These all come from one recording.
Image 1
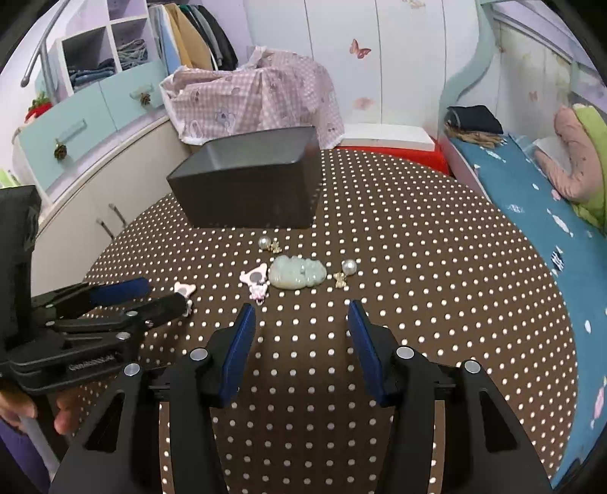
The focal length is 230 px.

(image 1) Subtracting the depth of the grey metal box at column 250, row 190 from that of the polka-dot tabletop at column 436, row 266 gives -0.032 meters.
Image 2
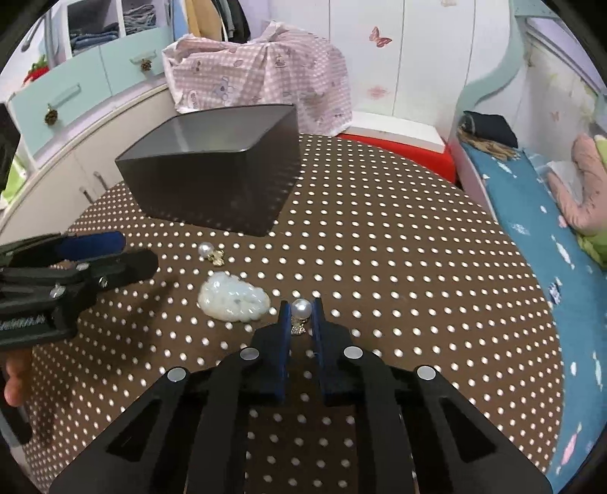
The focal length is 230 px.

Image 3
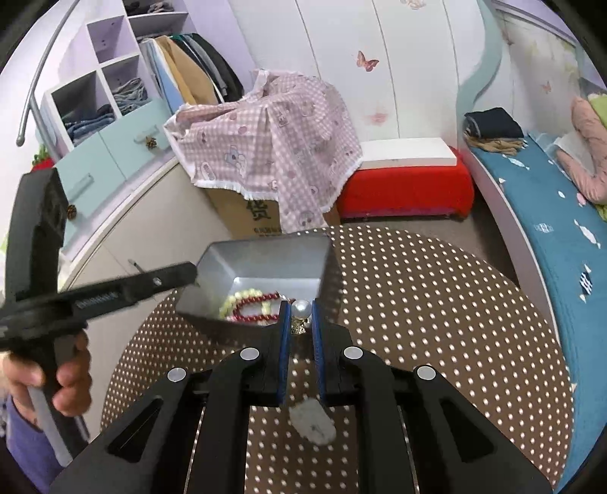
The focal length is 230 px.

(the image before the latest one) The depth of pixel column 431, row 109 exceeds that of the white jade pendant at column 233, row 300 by 0.905 meters.
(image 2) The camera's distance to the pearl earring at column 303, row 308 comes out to 0.119 meters.
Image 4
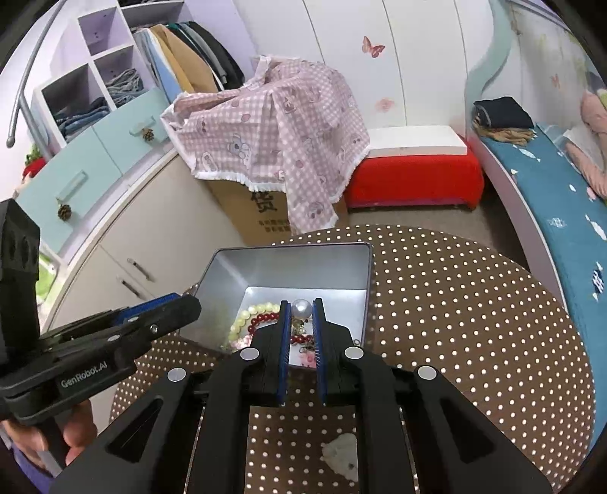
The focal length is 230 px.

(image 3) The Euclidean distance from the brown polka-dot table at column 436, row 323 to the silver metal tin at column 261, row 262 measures 0.195 meters.
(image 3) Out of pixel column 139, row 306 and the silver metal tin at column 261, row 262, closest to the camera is the silver metal tin at column 261, row 262.
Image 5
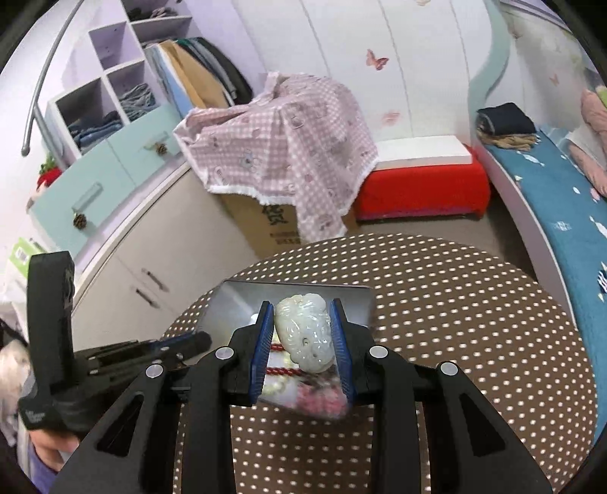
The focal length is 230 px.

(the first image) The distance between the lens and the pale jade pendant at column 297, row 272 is 0.176 meters.
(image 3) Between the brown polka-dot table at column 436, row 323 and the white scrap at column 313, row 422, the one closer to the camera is the white scrap.
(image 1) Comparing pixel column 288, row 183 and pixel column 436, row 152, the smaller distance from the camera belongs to pixel column 288, row 183.
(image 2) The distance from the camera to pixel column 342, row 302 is 0.133 meters.
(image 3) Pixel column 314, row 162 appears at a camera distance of 0.818 meters.
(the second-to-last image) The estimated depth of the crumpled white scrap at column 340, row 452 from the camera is 0.123 meters.
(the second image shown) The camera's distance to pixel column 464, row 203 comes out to 0.183 meters.
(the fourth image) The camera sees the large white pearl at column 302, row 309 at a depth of 0.158 meters.
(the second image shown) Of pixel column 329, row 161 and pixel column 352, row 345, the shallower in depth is pixel column 352, row 345.
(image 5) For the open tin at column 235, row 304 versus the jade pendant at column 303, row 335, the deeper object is the open tin.
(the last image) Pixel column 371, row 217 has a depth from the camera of 1.266 meters.
